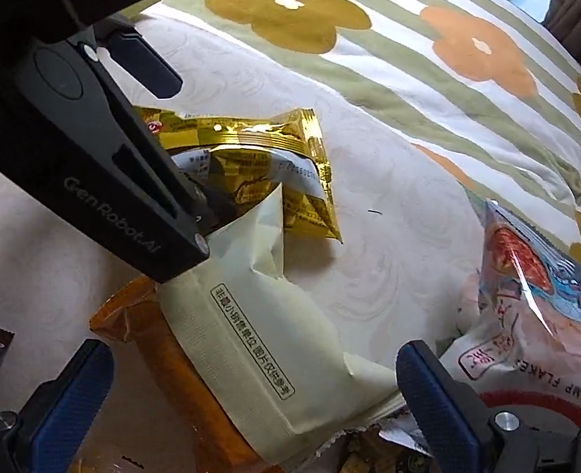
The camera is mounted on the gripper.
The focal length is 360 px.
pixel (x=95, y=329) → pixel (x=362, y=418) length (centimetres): 12
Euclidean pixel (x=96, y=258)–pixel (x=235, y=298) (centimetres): 10
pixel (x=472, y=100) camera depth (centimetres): 54
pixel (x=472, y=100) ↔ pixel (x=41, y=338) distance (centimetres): 66
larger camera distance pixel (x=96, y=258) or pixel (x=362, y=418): pixel (x=96, y=258)
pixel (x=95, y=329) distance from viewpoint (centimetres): 13
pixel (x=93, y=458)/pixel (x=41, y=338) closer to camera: pixel (x=93, y=458)
